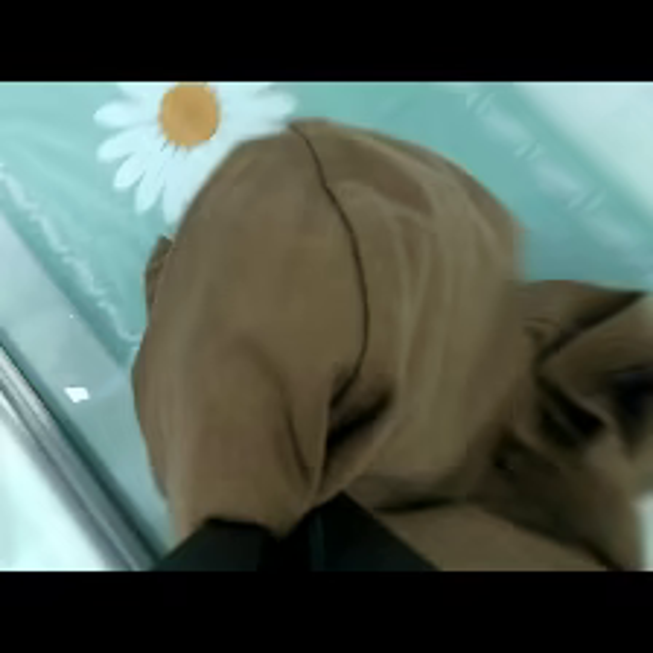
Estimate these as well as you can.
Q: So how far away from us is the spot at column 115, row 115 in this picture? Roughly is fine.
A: Looks like 16 inches.
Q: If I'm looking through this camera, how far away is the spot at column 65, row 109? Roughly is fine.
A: 16 inches from the camera.
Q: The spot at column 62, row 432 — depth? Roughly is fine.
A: 17 inches.
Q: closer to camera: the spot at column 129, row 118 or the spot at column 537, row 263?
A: Going with the spot at column 537, row 263.
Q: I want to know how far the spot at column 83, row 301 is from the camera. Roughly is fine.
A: 16 inches.
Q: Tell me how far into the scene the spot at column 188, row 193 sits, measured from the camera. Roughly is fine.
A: 15 inches or so.
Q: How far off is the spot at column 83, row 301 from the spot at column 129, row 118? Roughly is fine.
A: Estimated: 5 inches.
